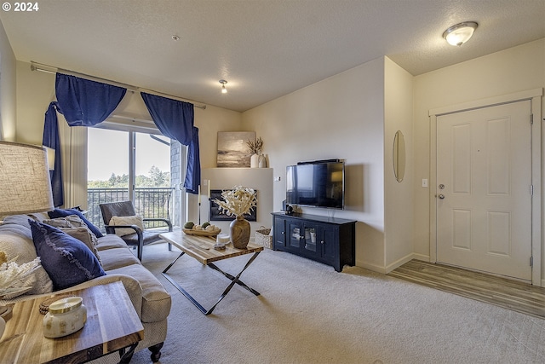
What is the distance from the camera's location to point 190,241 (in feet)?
8.86

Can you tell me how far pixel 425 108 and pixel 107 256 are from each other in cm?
428

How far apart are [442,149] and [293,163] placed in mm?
2171

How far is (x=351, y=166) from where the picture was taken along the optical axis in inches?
136

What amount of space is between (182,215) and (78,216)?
2.04m

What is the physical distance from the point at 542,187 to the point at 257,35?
3482 mm

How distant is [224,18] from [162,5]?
0.54 metres

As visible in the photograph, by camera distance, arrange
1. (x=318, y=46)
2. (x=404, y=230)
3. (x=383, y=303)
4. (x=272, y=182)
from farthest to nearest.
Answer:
(x=272, y=182), (x=404, y=230), (x=318, y=46), (x=383, y=303)

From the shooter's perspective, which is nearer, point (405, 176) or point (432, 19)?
point (432, 19)

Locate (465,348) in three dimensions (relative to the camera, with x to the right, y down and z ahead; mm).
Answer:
(1337, 1151, 1719)

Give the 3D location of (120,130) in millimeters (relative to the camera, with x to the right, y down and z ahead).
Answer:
(-2577, -866, 4203)

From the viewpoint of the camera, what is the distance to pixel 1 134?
2.47 meters

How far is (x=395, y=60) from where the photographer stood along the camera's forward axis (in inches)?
125

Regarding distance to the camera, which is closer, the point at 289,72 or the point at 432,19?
the point at 432,19

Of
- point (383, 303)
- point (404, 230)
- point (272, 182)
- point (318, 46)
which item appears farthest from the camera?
point (272, 182)

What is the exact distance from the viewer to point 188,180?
464 cm

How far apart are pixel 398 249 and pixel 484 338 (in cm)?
156

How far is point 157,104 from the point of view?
428 centimetres

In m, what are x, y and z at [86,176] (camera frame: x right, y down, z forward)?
(-2.76, -0.09, 3.68)

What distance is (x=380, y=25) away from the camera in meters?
2.46

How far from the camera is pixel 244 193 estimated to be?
2479 millimetres

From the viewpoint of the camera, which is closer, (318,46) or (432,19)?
(432,19)

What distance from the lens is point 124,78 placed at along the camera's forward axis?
371cm
